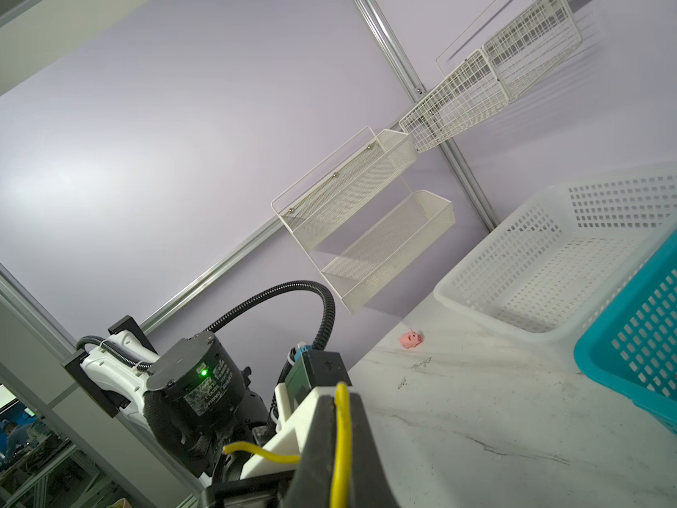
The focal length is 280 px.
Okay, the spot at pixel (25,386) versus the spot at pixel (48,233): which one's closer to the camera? The spot at pixel (48,233).
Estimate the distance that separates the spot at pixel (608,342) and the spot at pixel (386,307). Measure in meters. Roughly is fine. Approx. 0.53 m.
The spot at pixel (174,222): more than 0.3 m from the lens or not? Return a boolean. True
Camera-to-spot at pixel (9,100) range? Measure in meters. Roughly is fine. Approx. 0.58 m.
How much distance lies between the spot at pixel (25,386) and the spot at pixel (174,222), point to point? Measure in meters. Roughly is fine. Approx. 0.66 m.
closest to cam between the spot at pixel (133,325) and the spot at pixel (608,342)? The spot at pixel (608,342).
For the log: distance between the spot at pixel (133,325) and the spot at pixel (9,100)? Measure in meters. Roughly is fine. Approx. 0.56 m.
